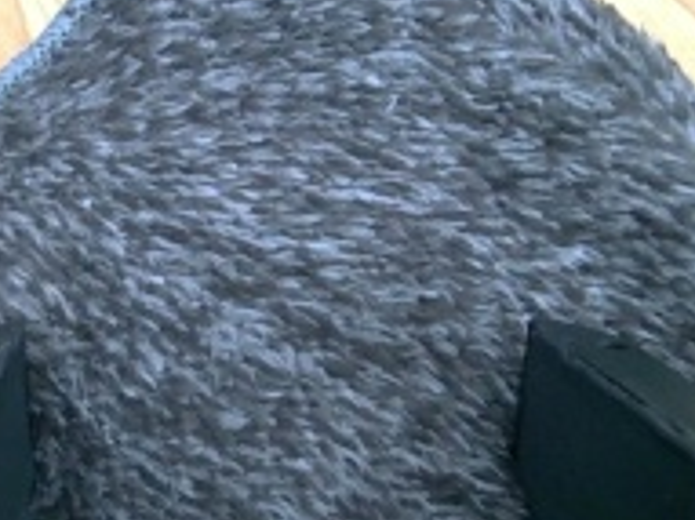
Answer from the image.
From this vantage point, how far off is point (689, 190) (m)? Answer in a sentence. The distance from the camera to point (689, 190) comes out to 0.113 m.
Tell me how far into the scene the grey fleece cloth at (314, 212) sits, measured from the camera. Measure in m. Answer in a sentence. The grey fleece cloth at (314, 212) sits 0.104 m from the camera.
How far would I have to move to get from the grey fleece cloth at (314, 212) to point (412, 23) in a straight line (m)? Answer in a sentence. The actual distance between the grey fleece cloth at (314, 212) and point (412, 23) is close to 0.037 m.
Compute the depth of point (467, 158) in camera coordinates. Measure in m. Answer in a sentence. The camera sees point (467, 158) at a depth of 0.112 m.
